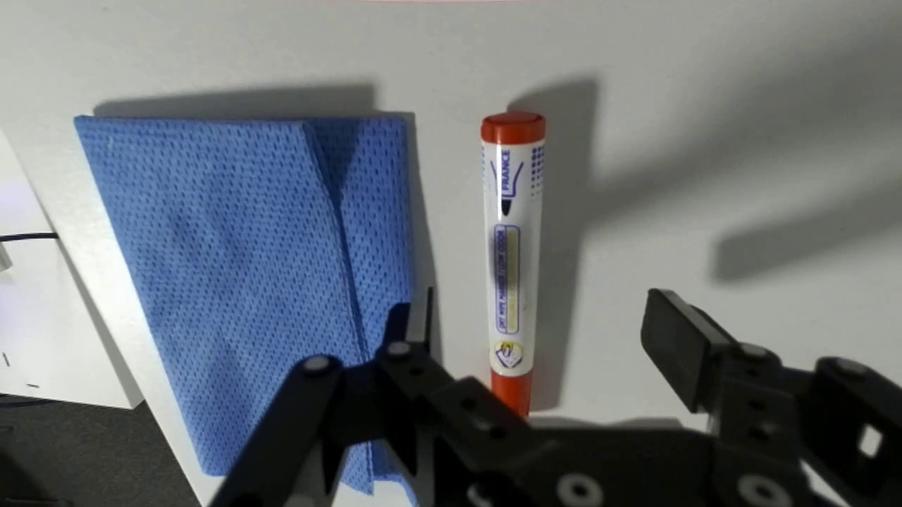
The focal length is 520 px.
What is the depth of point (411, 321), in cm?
13.5
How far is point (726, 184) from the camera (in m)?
0.171
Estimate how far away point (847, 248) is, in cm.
17.3
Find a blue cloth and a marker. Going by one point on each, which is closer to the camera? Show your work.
Blue cloth: pixel (258, 206), depth ≈ 19.9 cm
Marker: pixel (511, 129), depth ≈ 15.5 cm
Depths: 15.5 < 19.9
Answer: marker
